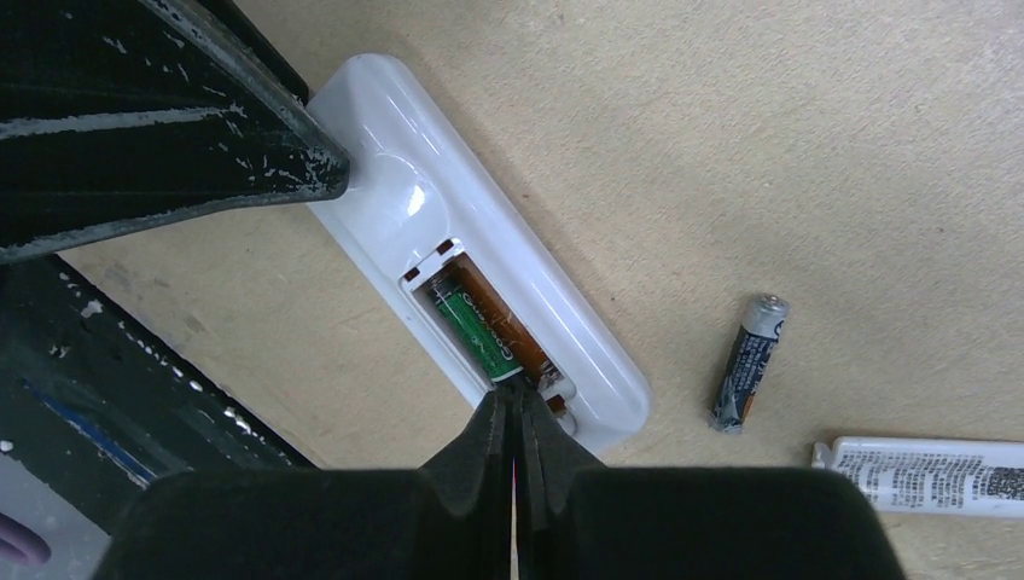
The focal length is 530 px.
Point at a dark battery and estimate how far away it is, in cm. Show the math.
Pixel: (750, 361)
Edges: (725, 432), (771, 295)
Size in pixels = √((771 - 725)² + (432 - 295)²) = 145 px
True size ≈ 4.2 cm
Distance from the camera = focal length × true size / size in pixels = 530 × 4.2 / 145 = 15.4 cm
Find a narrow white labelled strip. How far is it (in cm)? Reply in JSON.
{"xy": [929, 475], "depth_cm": 14.8}
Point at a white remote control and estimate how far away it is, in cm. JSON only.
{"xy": [400, 183], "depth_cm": 14.2}
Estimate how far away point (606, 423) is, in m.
0.151
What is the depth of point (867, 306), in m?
0.142
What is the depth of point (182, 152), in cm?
10.3
